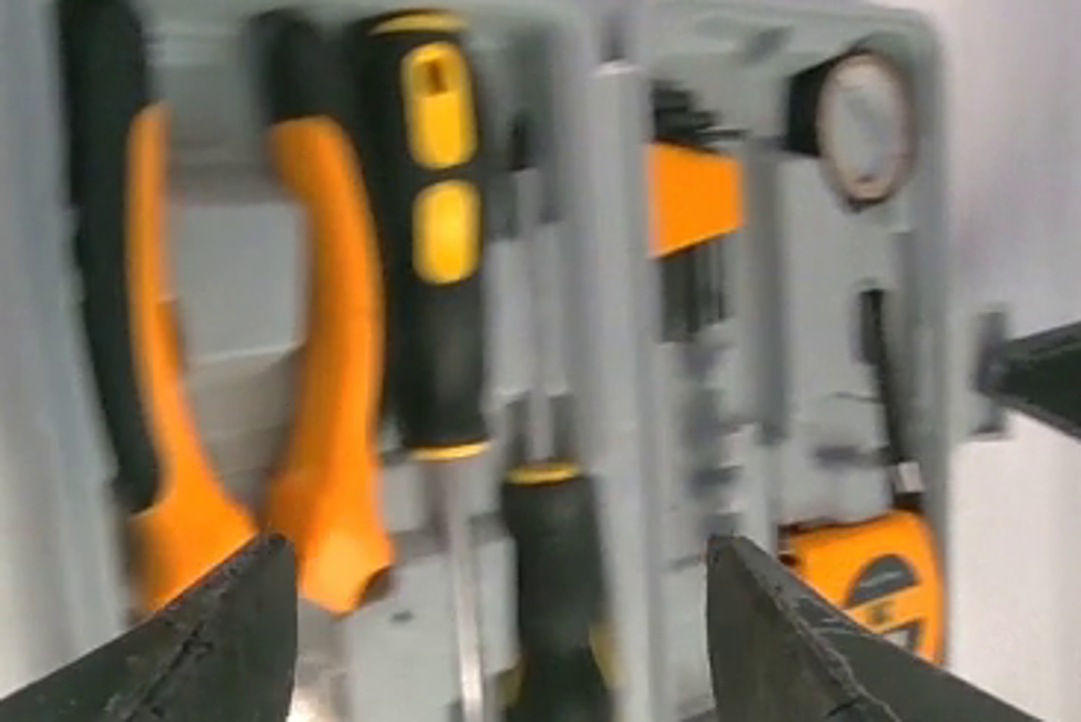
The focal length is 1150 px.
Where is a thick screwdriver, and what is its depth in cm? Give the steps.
Pixel: (419, 104)
Edge pixels: (406, 10), (488, 689)
Size in pixels = √((488 − 406)² + (689 − 10)²) = 684 px
Actual size ≈ 13.6 cm
Depth = focal length × actual size ÷ size in pixels = 1150 × 13.6 ÷ 684 = 22.9 cm
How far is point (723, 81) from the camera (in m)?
0.284
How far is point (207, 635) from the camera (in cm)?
10.8
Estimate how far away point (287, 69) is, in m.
0.204
